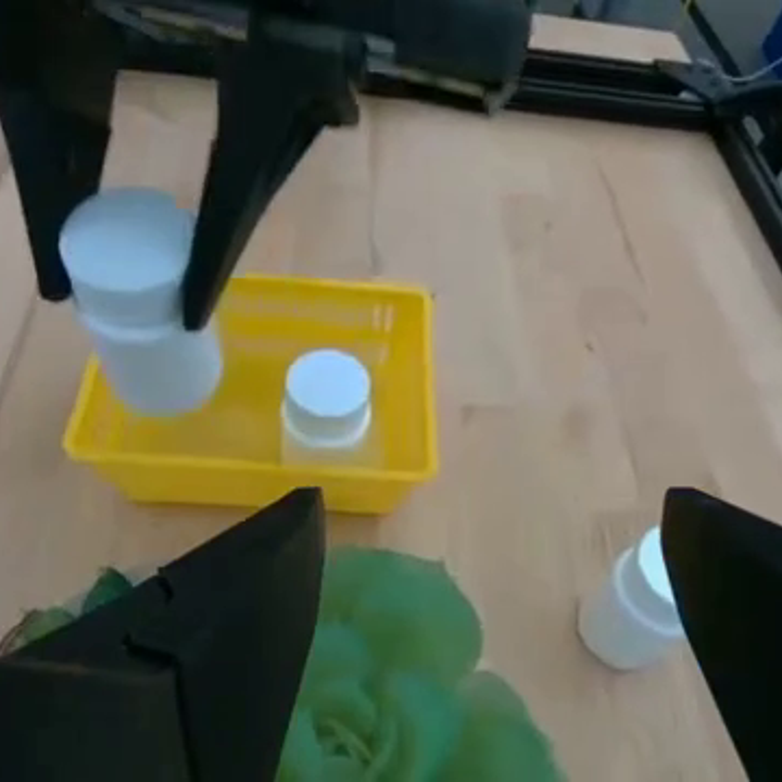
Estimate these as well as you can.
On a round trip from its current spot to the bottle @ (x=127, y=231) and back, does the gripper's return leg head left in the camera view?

No.

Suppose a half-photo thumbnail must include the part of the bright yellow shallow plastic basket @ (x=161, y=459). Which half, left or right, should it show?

Left.

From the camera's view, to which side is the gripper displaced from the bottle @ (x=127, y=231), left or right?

Right.

